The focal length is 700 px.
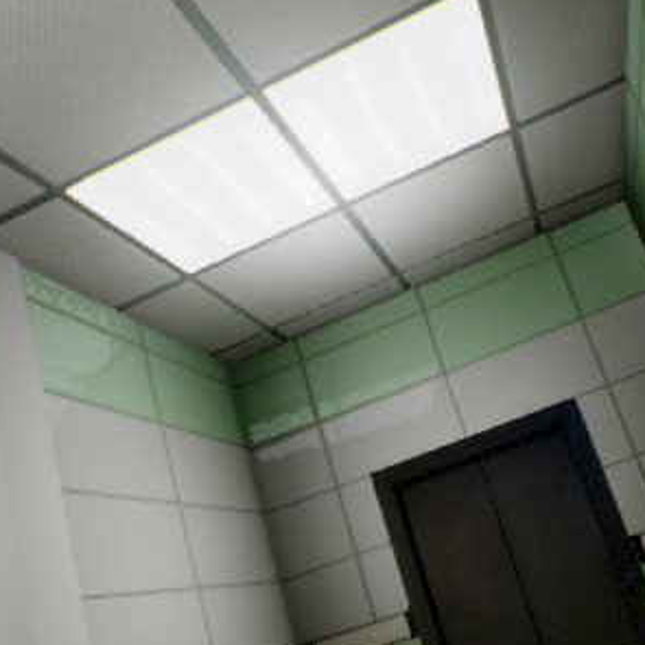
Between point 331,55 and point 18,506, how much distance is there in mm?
2245

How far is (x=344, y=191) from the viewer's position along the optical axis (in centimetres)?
391

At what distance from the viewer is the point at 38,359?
11.8ft

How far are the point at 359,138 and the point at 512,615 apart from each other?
3044mm

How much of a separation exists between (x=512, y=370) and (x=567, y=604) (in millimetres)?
1596

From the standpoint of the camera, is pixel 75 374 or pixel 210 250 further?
pixel 210 250

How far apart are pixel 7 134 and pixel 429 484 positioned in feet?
10.3

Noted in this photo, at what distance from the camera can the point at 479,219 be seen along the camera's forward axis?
14.7 ft

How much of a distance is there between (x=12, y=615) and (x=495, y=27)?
3120 mm

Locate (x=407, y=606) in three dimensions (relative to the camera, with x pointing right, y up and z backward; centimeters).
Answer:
(58, -192, -442)

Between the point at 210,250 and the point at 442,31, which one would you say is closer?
the point at 442,31

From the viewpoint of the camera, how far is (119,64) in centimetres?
291

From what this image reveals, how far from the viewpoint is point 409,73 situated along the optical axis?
3.25 metres

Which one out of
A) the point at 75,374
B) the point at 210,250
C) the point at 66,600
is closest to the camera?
the point at 66,600

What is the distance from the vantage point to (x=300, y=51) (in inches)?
119

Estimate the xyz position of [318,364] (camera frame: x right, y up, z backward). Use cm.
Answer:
(0, -34, -526)

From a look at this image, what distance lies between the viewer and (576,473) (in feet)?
14.3

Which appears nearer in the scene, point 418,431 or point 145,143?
point 145,143

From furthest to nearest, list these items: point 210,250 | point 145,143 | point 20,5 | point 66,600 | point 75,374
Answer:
point 210,250
point 75,374
point 145,143
point 66,600
point 20,5

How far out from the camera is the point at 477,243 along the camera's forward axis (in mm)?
4765

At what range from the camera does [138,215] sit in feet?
12.1

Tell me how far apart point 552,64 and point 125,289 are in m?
2.56

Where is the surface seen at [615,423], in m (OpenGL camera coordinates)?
(1.91, -0.66, -4.27)
